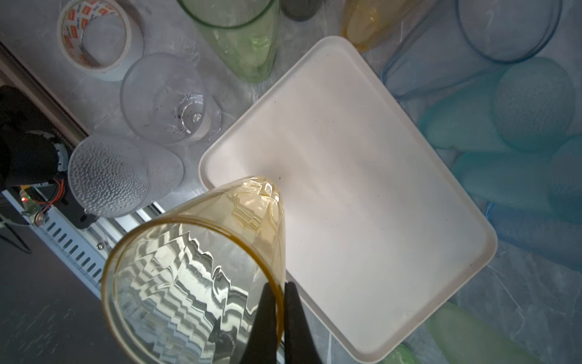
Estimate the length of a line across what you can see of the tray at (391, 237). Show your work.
Physical size ≈ 38.4 cm
Edges: (262, 96), (440, 305)
Size in pixels = √((440 − 262)² + (305 − 96)²) = 275 px
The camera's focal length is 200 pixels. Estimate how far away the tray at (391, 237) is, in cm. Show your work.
Distance = focal length × physical size / size in pixels = 200 × 38.4 / 275 = 27.9 cm
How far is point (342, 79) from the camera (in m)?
0.285
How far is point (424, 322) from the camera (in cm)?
31.2
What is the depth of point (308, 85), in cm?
28.5
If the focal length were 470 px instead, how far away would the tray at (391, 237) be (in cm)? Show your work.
Distance = focal length × physical size / size in pixels = 470 × 38.4 / 275 = 65.6 cm
